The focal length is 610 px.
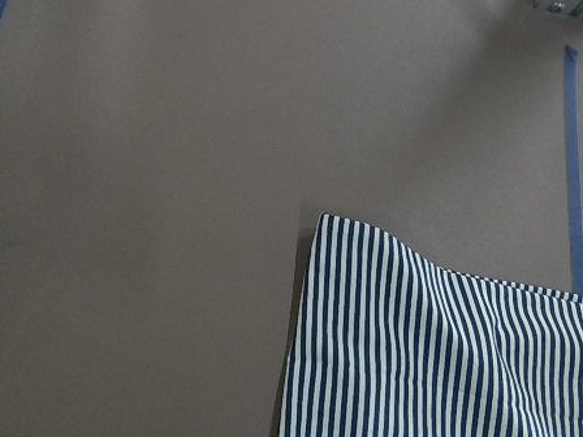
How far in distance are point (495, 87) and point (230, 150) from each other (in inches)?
7.84

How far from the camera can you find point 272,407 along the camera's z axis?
0.33 metres

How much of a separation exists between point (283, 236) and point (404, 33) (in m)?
0.18

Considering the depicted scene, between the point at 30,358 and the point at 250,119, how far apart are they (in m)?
0.19

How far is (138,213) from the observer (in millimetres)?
353

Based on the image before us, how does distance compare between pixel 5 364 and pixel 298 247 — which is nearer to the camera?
pixel 5 364

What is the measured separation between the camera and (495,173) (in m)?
0.42

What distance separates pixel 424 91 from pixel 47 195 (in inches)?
10.16

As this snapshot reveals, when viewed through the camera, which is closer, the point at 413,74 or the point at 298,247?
the point at 298,247

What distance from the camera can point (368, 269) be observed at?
1.200 ft

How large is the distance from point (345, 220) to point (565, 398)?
0.17 meters

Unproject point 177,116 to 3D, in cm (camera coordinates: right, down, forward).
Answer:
(-7.2, -6.4, 38.1)

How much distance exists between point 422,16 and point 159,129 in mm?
213

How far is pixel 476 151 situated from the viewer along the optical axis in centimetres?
41.9

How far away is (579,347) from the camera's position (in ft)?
1.25

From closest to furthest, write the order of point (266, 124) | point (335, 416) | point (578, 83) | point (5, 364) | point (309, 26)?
point (5, 364) < point (335, 416) < point (266, 124) < point (309, 26) < point (578, 83)

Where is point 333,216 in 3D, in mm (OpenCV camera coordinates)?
(26, -1, 374)

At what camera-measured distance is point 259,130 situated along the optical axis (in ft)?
1.28

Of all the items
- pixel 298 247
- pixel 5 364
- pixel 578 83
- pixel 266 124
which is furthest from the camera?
pixel 578 83

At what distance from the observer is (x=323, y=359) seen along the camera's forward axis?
1.130ft

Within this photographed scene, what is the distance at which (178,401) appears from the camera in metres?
0.32

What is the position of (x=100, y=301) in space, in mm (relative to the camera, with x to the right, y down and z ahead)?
(-106, 46, 331)

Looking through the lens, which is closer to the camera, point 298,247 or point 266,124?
point 298,247
